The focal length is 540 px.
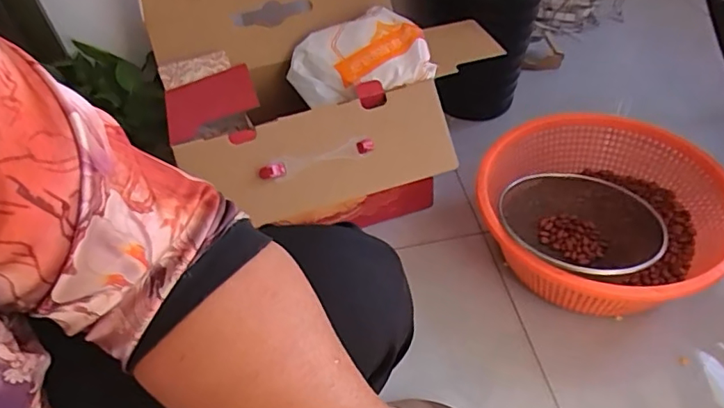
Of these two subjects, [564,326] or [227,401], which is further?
[564,326]

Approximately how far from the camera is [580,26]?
4.128 ft

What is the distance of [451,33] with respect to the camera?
847mm

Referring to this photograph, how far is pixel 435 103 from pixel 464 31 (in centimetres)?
15.2

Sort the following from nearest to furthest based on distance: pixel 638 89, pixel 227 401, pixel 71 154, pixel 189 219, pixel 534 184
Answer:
pixel 71 154 → pixel 227 401 → pixel 189 219 → pixel 534 184 → pixel 638 89

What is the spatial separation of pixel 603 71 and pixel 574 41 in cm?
9.9

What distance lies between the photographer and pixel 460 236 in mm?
941

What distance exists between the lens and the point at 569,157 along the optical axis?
3.130 feet

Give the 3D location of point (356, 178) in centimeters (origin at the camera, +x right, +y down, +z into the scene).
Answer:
(-0.8, -3.6, 76.4)

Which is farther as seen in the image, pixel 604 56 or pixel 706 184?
pixel 604 56

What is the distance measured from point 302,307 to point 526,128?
0.709m

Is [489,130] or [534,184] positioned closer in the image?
[534,184]

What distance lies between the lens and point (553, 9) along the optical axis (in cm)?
127.6

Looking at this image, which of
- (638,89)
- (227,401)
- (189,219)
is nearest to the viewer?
(227,401)

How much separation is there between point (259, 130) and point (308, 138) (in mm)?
69

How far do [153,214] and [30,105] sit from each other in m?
0.074

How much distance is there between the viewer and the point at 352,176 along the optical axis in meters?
0.763

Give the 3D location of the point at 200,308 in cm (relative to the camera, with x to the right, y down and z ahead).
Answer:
(-8.3, 5.4, 27.7)

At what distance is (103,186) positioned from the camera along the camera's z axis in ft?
0.807

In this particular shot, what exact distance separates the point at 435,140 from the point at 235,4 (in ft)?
1.200

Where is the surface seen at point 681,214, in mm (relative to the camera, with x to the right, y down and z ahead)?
(503, 17, 838)

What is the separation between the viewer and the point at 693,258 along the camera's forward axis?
2.640ft

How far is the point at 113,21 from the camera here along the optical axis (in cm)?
87.7
